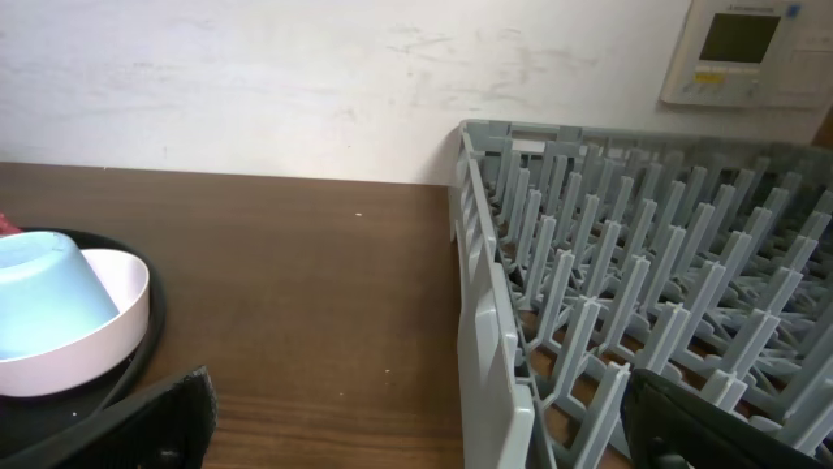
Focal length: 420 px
[request] how far forward along the tool axis is the light-blue cup near column 56, row 304 relative to the finger tips
[reply] About 149 mm
[request] Give the straight-line distance between the dishwasher rack near column 608, row 249 and the tool tip.
[reply] About 321 mm
[request] lateral offset of the light-blue cup near column 56, row 304 from the end effector's fingertips.
[reply] 226 mm left
